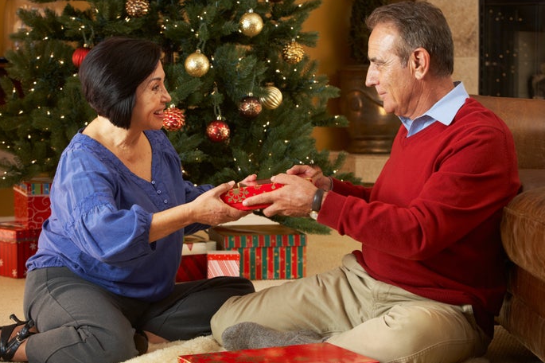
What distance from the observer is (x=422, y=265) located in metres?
1.79

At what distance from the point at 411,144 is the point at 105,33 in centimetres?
173

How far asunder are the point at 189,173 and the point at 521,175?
1583mm

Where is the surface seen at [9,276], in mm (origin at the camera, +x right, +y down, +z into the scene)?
(-1060, 384, 3267)

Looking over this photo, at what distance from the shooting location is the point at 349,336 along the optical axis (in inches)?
69.4

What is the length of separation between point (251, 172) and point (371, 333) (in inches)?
59.7

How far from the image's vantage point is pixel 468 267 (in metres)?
1.79

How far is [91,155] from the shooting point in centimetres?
195

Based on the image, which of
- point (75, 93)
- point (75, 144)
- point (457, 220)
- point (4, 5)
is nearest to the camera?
point (457, 220)

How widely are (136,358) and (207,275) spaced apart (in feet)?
3.39

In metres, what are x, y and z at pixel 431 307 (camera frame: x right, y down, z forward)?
(0.35, 0.27, 1.76)

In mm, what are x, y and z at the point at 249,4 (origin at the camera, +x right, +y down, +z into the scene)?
(-91, -699, 3199)

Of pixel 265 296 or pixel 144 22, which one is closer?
pixel 265 296

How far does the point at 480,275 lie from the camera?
5.93 feet

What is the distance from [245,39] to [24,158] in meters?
1.00

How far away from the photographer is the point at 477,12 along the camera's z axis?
5224 mm

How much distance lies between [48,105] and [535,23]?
11.2 feet

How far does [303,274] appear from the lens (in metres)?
3.24

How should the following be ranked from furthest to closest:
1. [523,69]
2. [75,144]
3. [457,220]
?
[523,69] > [75,144] > [457,220]

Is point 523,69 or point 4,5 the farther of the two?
point 523,69

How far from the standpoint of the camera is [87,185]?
6.16ft

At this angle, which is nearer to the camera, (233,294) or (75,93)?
(233,294)

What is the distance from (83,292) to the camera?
1.96m
